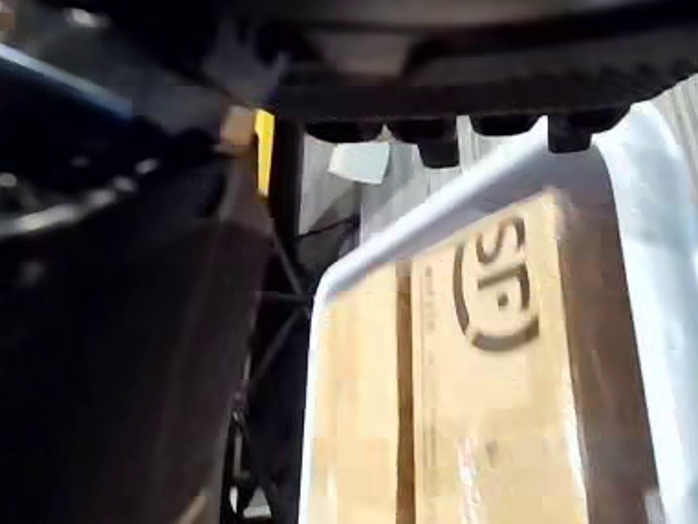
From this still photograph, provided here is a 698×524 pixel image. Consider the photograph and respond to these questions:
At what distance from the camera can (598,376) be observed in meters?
0.240

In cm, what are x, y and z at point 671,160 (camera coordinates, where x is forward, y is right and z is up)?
(21.1, 13.1, 4.1)

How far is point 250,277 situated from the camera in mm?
73

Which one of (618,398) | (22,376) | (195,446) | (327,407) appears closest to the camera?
(22,376)

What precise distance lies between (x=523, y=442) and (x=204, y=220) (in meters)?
0.253

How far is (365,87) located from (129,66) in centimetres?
2.4

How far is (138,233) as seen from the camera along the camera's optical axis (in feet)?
0.173

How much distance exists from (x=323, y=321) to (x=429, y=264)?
173 mm

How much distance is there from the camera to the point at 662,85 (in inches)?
2.36

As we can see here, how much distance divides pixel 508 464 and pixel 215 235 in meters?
0.261

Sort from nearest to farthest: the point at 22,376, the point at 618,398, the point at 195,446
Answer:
the point at 22,376 < the point at 195,446 < the point at 618,398

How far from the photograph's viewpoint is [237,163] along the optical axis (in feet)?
0.212

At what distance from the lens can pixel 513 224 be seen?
29.5 cm

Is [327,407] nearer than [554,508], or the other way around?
[554,508]

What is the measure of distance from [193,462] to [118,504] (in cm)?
1.1

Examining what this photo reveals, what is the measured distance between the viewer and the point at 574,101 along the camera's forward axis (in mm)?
64

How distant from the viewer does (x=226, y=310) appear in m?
0.068

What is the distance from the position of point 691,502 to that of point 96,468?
193 millimetres

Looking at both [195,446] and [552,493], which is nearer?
[195,446]

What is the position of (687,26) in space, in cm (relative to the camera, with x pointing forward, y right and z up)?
(4.9, 3.2, 2.3)

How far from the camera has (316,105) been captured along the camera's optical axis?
0.221ft

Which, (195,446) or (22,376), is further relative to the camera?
(195,446)

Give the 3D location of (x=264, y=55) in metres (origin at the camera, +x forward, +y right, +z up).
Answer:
(0.058, -0.009, 0.022)
